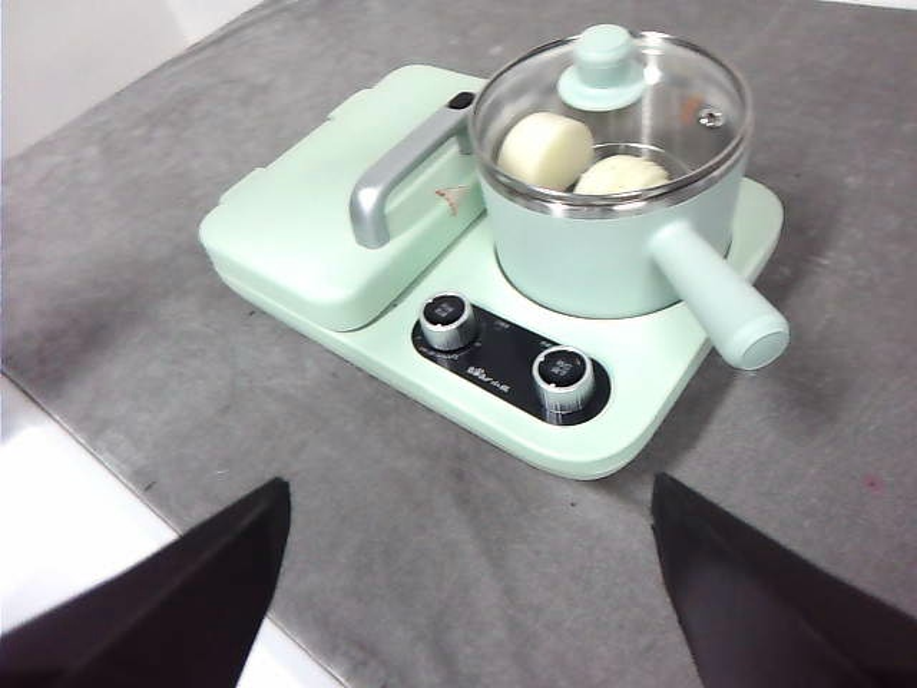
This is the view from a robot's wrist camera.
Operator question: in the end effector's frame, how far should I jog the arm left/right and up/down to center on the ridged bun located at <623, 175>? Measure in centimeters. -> right: 8.8 centimeters; up: 2.7 centimeters
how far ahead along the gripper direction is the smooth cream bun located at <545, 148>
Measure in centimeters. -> 30.9 centimeters
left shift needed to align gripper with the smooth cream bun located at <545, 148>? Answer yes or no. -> no
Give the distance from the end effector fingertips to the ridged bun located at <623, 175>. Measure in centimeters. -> 29.3 centimeters
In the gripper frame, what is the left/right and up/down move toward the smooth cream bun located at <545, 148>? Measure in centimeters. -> right: 4.6 centimeters; up: 3.9 centimeters
